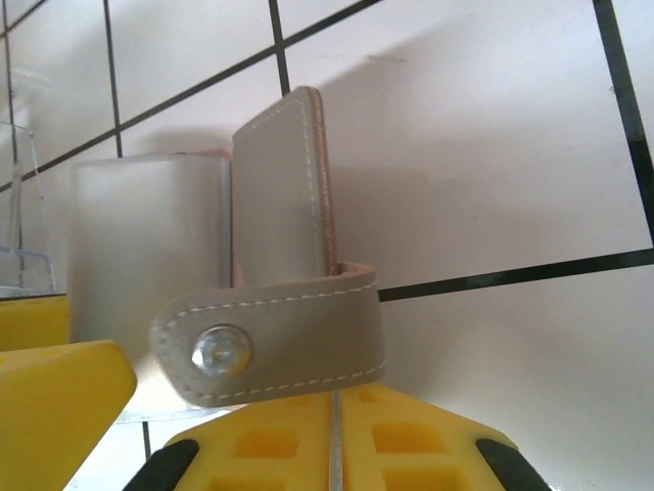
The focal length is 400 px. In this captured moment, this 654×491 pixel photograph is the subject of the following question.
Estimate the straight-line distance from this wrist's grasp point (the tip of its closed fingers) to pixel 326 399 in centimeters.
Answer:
1.6

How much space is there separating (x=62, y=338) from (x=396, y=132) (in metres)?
0.144

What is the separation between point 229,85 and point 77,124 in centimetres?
10.8

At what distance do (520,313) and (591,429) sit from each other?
3.3 cm

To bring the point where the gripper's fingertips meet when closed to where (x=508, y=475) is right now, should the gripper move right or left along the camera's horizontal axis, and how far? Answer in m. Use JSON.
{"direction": "right", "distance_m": 0.023}

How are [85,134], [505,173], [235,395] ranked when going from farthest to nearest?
[85,134] → [505,173] → [235,395]

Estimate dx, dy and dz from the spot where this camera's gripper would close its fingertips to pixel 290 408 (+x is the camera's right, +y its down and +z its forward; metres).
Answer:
(-0.009, -0.005, -0.019)

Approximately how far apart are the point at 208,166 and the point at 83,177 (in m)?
0.046

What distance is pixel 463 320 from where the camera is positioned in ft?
0.393

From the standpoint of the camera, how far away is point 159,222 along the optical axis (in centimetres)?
14.5

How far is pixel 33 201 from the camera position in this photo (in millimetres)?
234

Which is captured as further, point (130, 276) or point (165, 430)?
point (165, 430)

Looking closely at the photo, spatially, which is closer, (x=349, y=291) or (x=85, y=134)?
(x=349, y=291)

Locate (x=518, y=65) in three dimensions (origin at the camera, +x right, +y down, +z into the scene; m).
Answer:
(0.055, -0.053, 0.115)

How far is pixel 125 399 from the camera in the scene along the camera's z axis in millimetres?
102

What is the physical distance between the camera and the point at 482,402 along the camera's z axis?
0.116m

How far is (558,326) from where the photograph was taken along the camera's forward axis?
108mm

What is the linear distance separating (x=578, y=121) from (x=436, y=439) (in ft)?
0.303

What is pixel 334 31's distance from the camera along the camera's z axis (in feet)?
0.471

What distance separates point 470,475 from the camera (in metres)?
0.054

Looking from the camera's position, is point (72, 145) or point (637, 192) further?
point (72, 145)

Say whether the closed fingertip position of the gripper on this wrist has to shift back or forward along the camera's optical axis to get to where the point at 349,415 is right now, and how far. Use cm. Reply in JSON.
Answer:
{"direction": "back", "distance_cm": 2.2}

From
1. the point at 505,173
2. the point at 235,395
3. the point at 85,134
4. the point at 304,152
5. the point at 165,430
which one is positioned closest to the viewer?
the point at 235,395

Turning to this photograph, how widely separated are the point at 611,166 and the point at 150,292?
0.483ft

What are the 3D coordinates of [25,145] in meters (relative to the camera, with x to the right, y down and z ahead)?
(-0.183, -0.063, 0.242)

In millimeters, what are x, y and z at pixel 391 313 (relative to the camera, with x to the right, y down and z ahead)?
(21, 21, 130)

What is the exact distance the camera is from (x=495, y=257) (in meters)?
0.116
